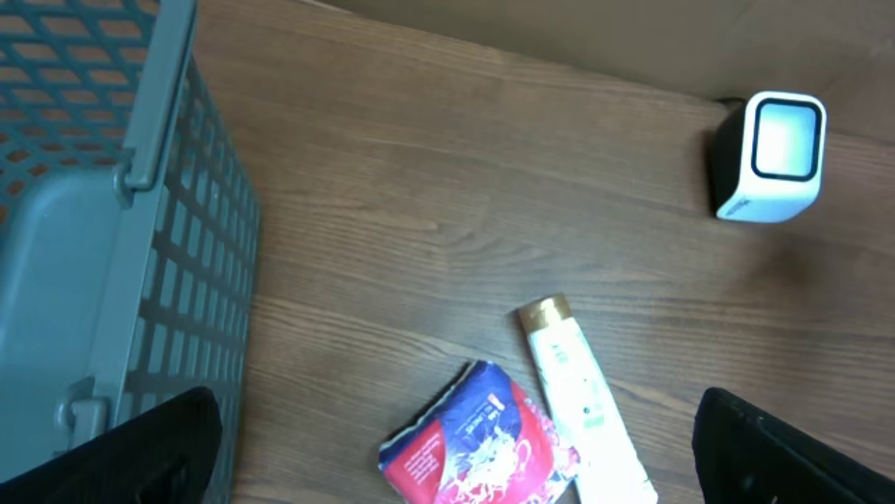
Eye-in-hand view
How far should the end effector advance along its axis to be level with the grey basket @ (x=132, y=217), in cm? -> About 12.3 centimetres.
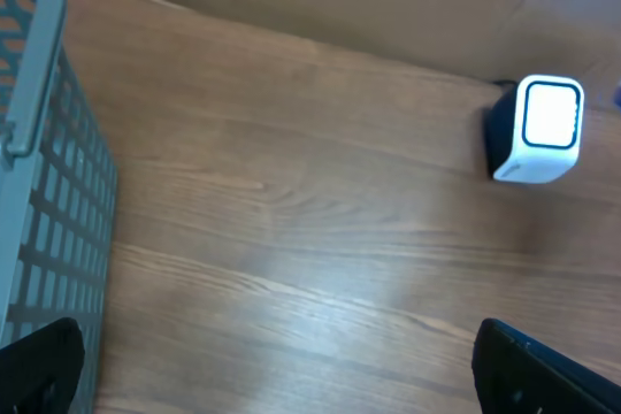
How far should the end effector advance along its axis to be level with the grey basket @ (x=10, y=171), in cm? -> About 12.5 centimetres.
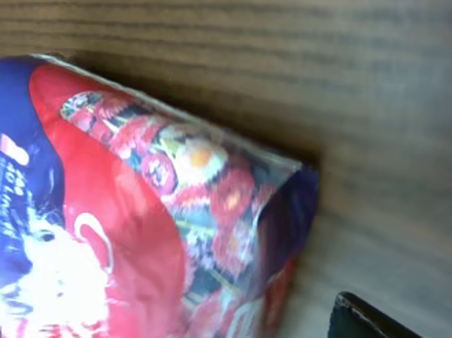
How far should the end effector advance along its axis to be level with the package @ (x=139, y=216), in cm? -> About 3.1 centimetres.
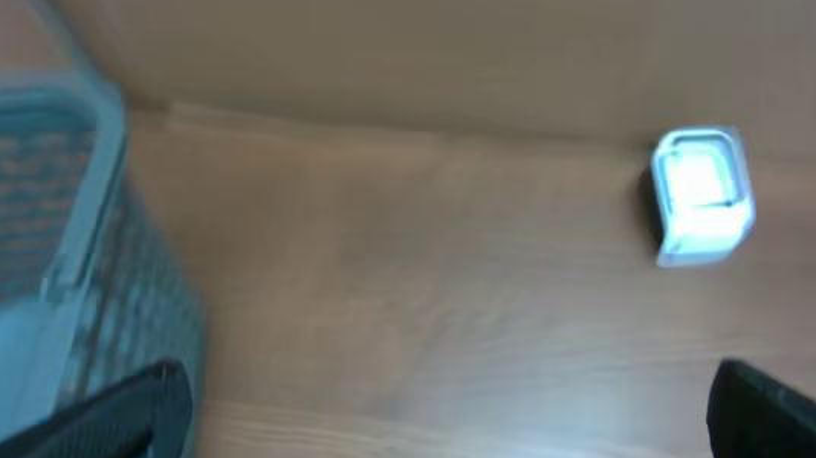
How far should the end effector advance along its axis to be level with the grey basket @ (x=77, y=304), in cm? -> About 13.7 centimetres.
